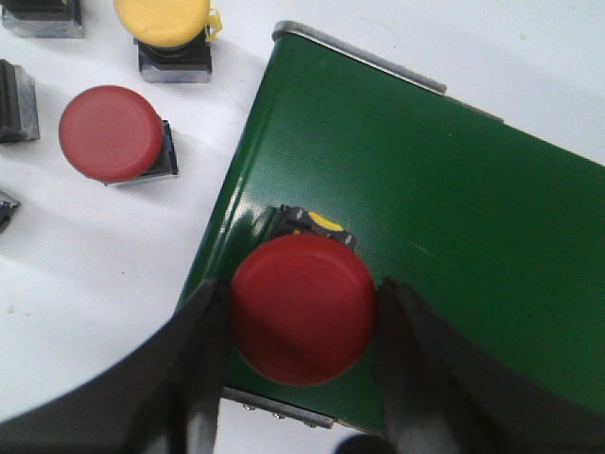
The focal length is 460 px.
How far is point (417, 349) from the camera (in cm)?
9.4
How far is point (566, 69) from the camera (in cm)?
30.6
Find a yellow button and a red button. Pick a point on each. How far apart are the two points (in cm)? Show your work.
Yellow button: at (158, 23), depth ≈ 18.9 cm
Red button: at (110, 128), depth ≈ 18.3 cm
Gap across the image ≈ 4.7 cm
Depth gap = 18.9 - 18.3 = 0.6 cm
Straight-line distance = √(gap across the image² + depth gap²) = √(4.7² + 0.6²) = 4.7 cm
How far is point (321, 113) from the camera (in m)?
0.204
